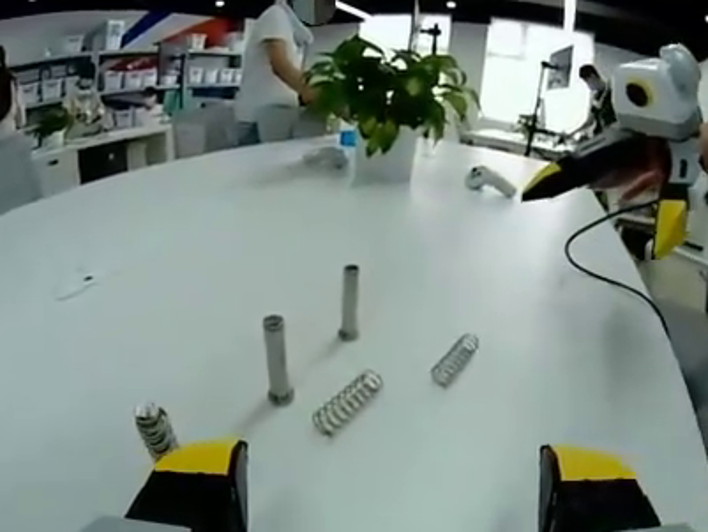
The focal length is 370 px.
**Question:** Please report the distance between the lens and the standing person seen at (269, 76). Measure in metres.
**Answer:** 1.376 metres or so.

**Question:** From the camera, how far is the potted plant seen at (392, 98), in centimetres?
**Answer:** Looks like 71.5 centimetres.

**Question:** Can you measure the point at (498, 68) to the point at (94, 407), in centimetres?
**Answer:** Somewhere around 587.4 centimetres.

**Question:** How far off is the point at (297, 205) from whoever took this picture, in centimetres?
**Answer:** The camera is 60.9 centimetres from the point at (297, 205).

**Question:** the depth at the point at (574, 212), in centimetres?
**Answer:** Approximately 72.5 centimetres.

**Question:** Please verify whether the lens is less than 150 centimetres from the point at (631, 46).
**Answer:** No.

